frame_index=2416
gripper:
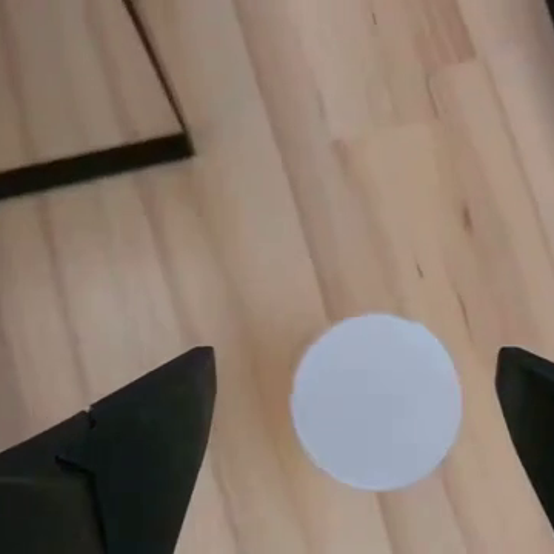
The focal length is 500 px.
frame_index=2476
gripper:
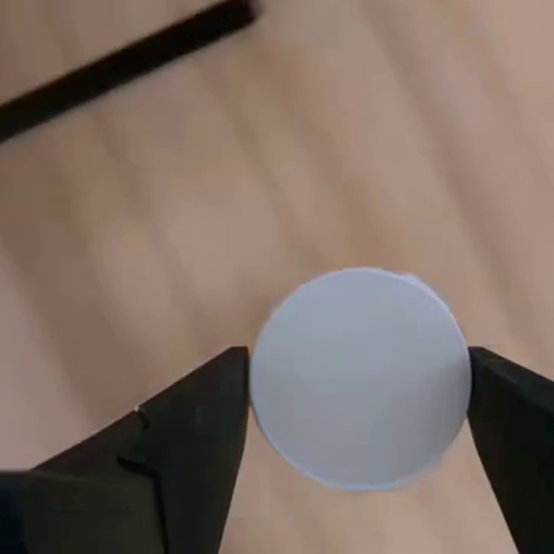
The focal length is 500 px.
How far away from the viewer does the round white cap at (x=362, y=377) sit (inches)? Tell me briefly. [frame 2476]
About 3.9in from the camera.

